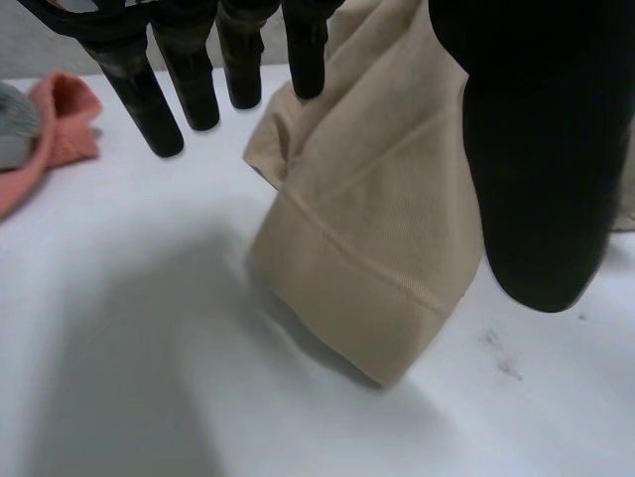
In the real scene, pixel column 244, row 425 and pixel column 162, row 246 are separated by 111 millimetres, point to point.
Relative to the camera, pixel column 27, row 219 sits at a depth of 222 millimetres.
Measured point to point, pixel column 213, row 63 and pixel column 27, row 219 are 542 millimetres apart.
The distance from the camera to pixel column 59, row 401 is 142 millimetres.
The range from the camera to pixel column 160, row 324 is 176 millimetres.
